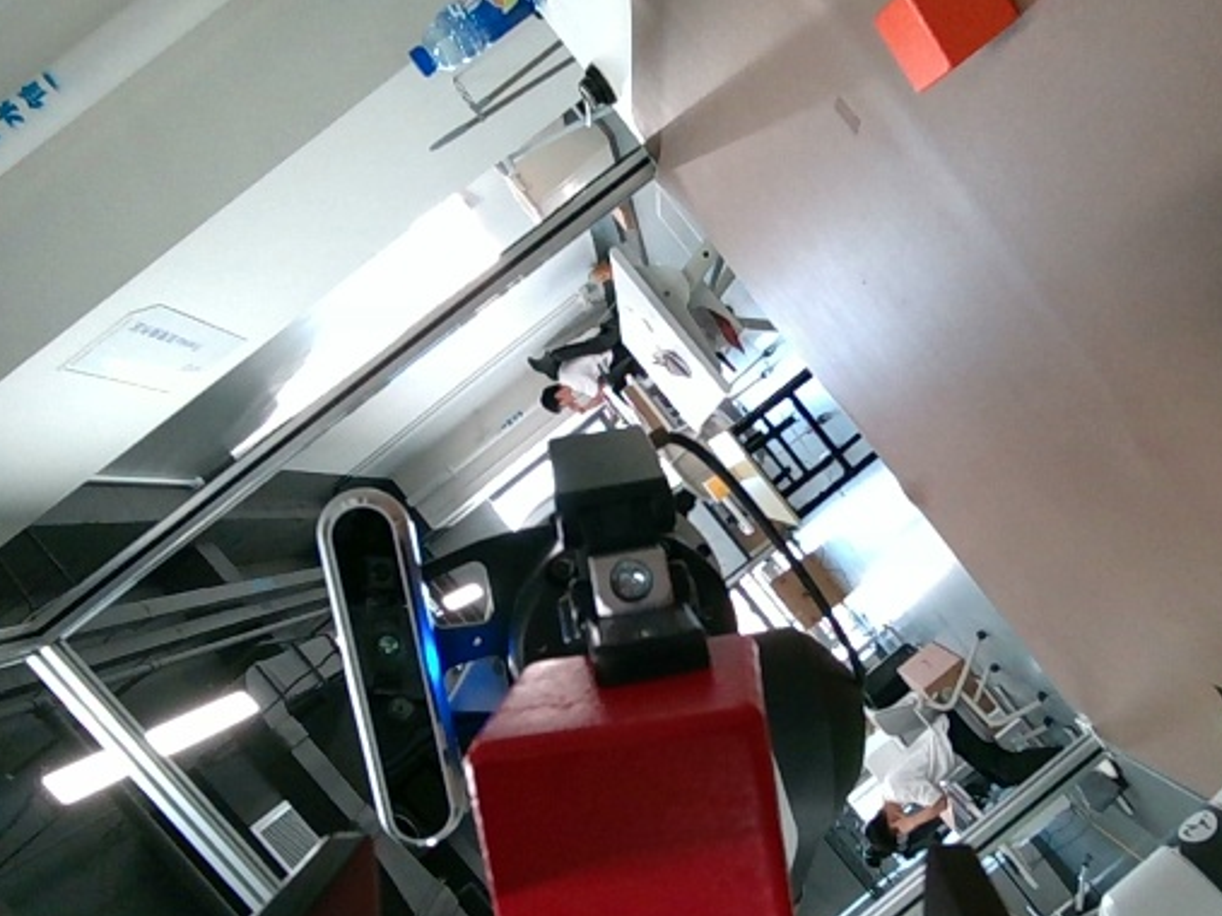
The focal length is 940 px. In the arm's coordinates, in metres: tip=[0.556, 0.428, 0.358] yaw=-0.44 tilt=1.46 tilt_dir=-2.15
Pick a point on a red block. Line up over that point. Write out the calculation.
Red block: at (627, 803)
Spot straight below the gripper: right of the picture
Offset right in the picture ≈ -0.010 m
Offset up in the picture ≈ -0.018 m
Picture right, in the arm's axes = (cos(yaw), sin(yaw)) = (cos(-0.44), sin(-0.44)) = (0.905, -0.426)
Picture up, in the arm's axes = (-sin(yaw), cos(yaw)) = (0.426, 0.905)
Move = offset right * picture right + offset up * picture up = -0.010 * (0.905, -0.426) + (-0.018) * (0.426, 0.905) = (-0.017, -0.012) m
Target = tip + move = (0.556, 0.428) + (-0.017, -0.012) = (0.539, 0.416) m
Length of the move = sqrt((-0.017)^2 + (-0.012)^2) = 0.021 m
Lined up before the move (within 0.02 m)? 0.021 >= 0.02, so no
